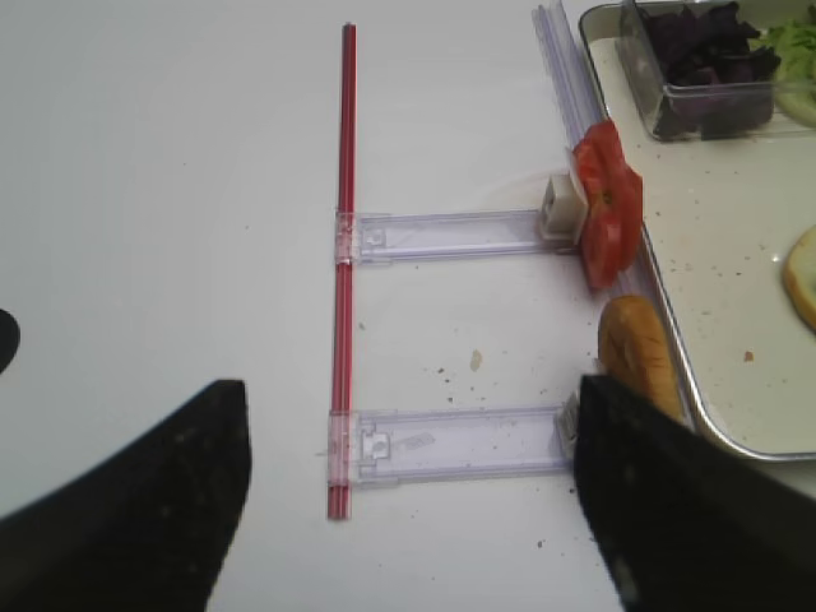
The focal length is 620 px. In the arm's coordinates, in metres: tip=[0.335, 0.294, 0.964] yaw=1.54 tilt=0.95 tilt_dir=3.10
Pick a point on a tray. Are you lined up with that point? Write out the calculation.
Tray: pixel (715, 332)
Spot straight below the gripper: (405, 578)
Gap right in the image ≈ 0.179 m
Gap up in the image ≈ 0.127 m
Image right, in the arm's axes = (cos(yaw), sin(yaw)) = (cos(1.54), sin(1.54)) = (0.031, 1.000)
Image up, in the arm's axes = (-sin(yaw), cos(yaw)) = (-1.000, 0.031)
Move = gap right * image right + gap up * image up = 0.179 * (0.031, 1.000) + 0.127 * (-1.000, 0.031) = (-0.121, 0.183) m
Target = tip + move = (0.335, 0.294) + (-0.121, 0.183) = (0.214, 0.477) m
Length of the move = sqrt((-0.121)^2 + 0.183^2) = 0.219 m
Lined up (within 0.02 m)? 0.219 >= 0.02, so no
